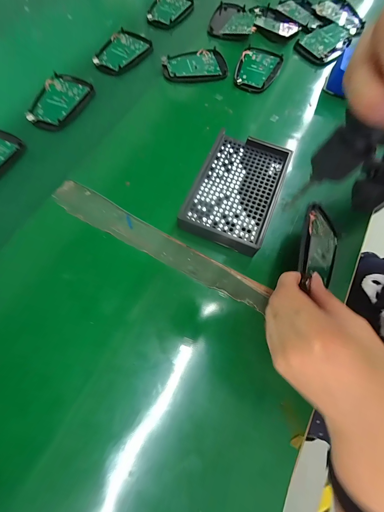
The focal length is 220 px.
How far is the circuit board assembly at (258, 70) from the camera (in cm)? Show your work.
Endpoints: (264, 49), (250, 92)
Actual span: about 6.9 cm
Apparent span = sqrt((264 - 250)^2 + (92 - 49)^2) = 45 px
Distance = focal length * actual span / apparent span = 220 * 6.9 / 45 = 33.7 cm
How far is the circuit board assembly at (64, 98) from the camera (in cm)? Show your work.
Endpoints: (76, 77), (44, 129)
Actual span: about 8.5 cm
Apparent span = sqrt((76 - 44)^2 + (129 - 77)^2) = 61 px
Distance = focal length * actual span / apparent span = 220 * 8.5 / 61 = 30.7 cm
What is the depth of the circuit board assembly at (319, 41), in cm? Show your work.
Endpoints: (338, 24), (308, 61)
Actual span: about 7.7 cm
Apparent span = sqrt((338 - 308)^2 + (61 - 24)^2) = 48 px
Distance = focal length * actual span / apparent span = 220 * 7.7 / 48 = 35.3 cm
